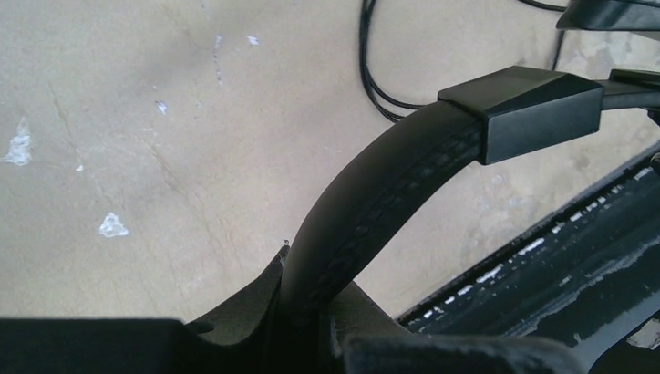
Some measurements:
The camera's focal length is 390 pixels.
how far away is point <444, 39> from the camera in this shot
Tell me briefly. It's roughly 27.2 centimetres from the lens.
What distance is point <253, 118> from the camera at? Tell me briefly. It's roughly 25.9 centimetres from the lens.
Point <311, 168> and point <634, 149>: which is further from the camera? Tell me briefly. Farther: point <634, 149>
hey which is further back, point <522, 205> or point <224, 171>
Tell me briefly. My answer is point <522, 205>.
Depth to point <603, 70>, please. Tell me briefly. I'd say 30.1 centimetres.
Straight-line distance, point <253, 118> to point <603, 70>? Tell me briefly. Estimated: 27.1 centimetres.
